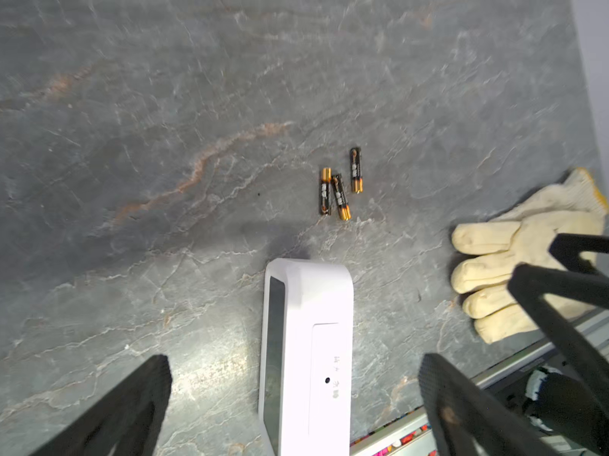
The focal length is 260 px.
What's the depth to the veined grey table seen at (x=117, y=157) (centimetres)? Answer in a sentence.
The image puts the veined grey table seen at (x=117, y=157) at a depth of 19.2 cm.

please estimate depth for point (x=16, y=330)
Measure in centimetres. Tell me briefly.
The distance between the lens and point (x=16, y=330) is 16.7 cm.

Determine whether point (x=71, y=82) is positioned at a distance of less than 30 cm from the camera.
Yes.

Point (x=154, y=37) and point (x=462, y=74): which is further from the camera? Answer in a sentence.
Of point (x=154, y=37) and point (x=462, y=74), the more distant from the viewpoint is point (x=462, y=74).

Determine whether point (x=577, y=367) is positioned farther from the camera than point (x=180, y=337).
No.

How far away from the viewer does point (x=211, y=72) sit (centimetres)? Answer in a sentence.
The estimated depth of point (x=211, y=72) from the camera is 22.1 cm.

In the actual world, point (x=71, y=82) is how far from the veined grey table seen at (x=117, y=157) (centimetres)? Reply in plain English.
Straight-line distance, point (x=71, y=82) to the veined grey table seen at (x=117, y=157): 6.1 cm.

